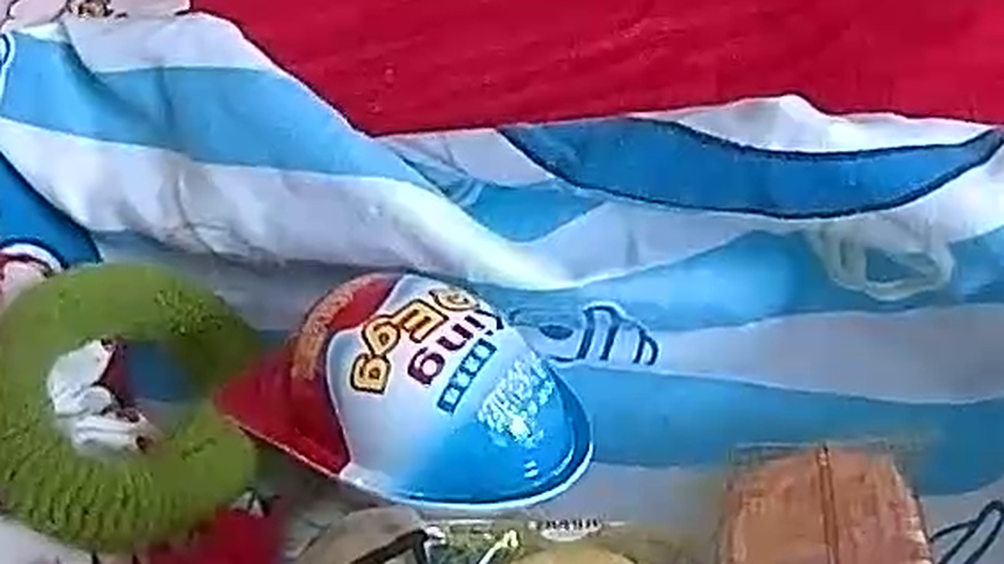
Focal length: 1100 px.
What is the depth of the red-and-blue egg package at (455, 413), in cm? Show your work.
Real size ≈ 6.2 cm
Edge pixels: (294, 333), (577, 474)
Apparent size = √((577 - 294)² + (474 - 333)²) = 316 px
Depth = focal length · real size / apparent size = 1100 · 6.2 / 316 = 21.6 cm
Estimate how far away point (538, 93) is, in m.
0.312
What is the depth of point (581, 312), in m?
0.239
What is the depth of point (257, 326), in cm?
24.9
